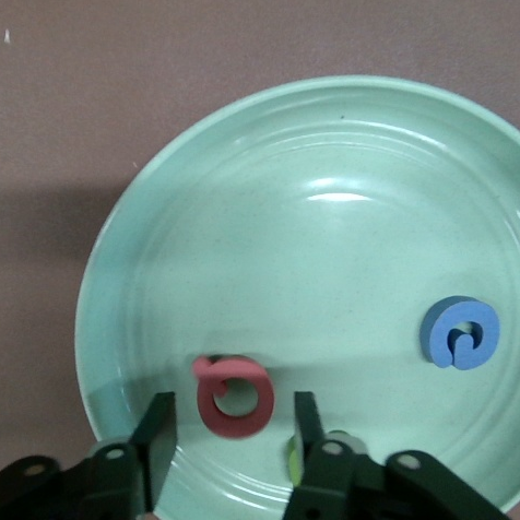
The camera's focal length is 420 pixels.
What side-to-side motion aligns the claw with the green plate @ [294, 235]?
About 0.024 meters to the right.
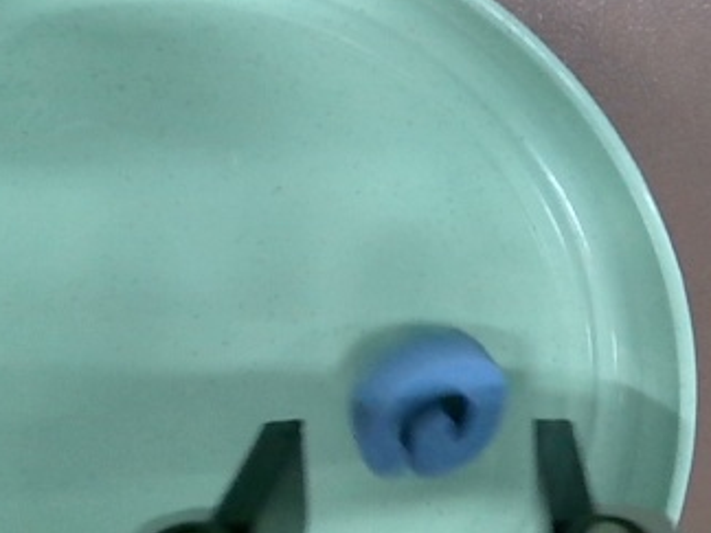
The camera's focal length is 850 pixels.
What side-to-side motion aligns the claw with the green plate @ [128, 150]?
About 0.055 meters to the left.
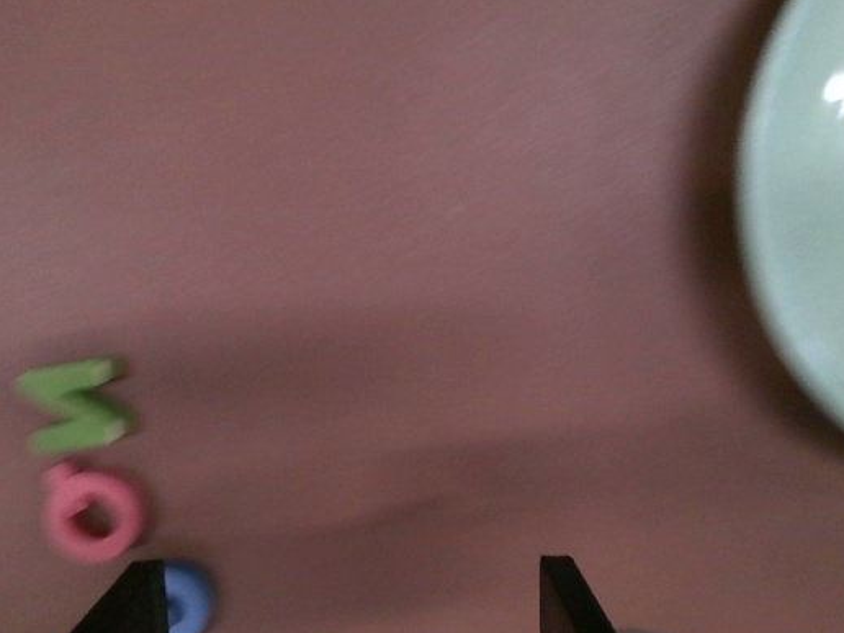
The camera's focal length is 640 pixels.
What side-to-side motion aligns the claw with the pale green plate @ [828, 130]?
About 0.146 meters to the right.
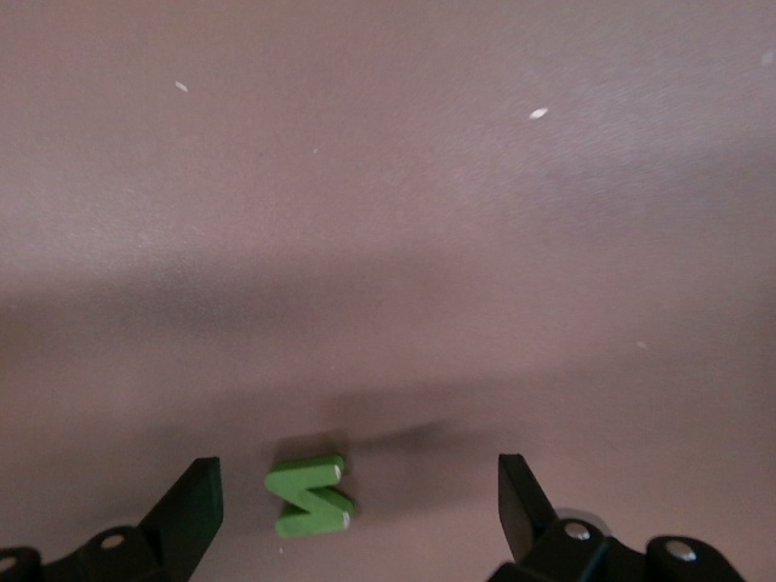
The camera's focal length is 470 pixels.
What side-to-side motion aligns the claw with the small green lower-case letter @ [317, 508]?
About 0.019 meters to the left.
